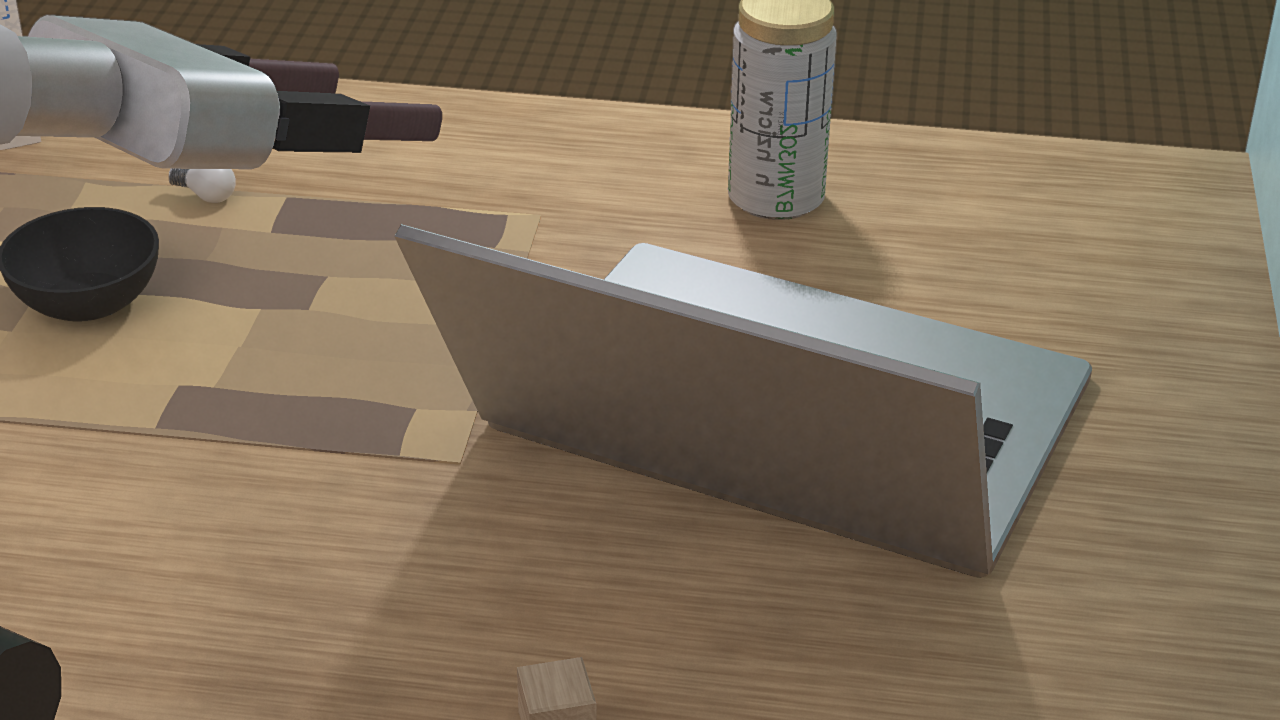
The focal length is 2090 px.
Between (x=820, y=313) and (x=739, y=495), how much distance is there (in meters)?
0.191

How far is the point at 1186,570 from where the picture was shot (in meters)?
1.161

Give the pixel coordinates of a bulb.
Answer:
[205, 182]

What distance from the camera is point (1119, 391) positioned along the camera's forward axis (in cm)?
129.6

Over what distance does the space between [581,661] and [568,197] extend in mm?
502

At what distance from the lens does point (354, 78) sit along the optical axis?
9.885ft

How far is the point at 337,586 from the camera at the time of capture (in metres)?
1.144

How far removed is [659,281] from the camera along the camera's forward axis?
4.492ft

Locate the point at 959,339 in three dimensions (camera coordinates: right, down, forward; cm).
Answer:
(20.1, -1.3, 131.9)

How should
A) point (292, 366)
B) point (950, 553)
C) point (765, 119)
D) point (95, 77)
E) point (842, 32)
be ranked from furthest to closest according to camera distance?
point (842, 32), point (765, 119), point (292, 366), point (950, 553), point (95, 77)

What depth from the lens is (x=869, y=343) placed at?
1.314 m

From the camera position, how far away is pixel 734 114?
142.5 cm

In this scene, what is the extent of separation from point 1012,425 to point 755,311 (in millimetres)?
190

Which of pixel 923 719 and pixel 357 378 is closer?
pixel 923 719

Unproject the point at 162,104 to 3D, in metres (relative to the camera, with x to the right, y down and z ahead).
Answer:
(-0.221, -0.118, 0.968)

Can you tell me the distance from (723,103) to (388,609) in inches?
75.49

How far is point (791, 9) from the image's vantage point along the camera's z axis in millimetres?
1384

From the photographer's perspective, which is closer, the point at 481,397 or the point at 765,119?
the point at 481,397

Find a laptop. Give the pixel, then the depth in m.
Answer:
(759, 391), 1.071 m
